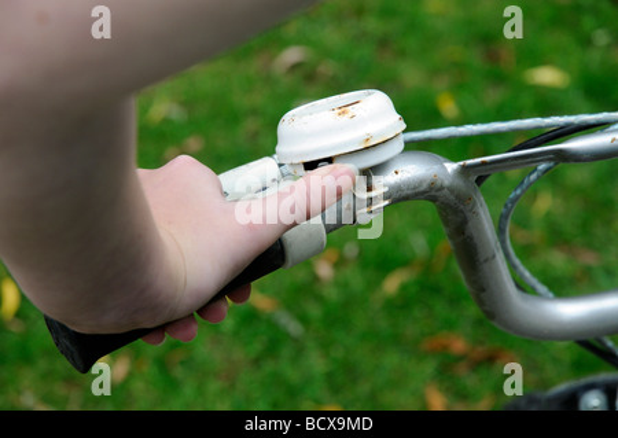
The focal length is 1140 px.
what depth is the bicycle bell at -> Close to 19.5 inches.
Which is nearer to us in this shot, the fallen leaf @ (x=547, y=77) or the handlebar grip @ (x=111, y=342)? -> The handlebar grip is the nearer one.
